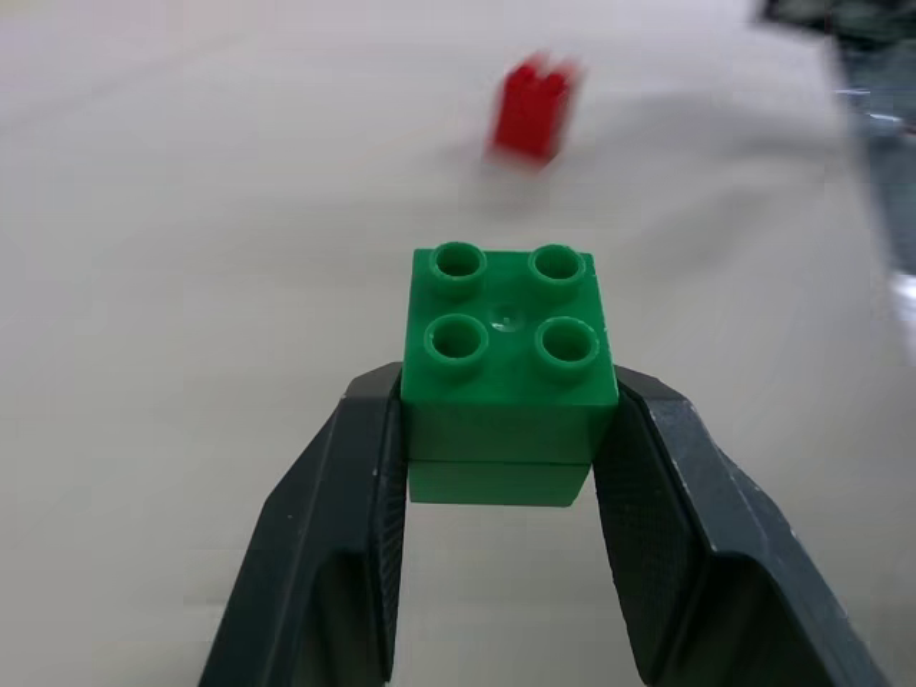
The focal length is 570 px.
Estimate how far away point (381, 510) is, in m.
0.063
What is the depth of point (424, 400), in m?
0.081
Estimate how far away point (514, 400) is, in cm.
7.9
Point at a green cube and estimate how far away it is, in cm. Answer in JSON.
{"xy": [505, 365], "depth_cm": 8.3}
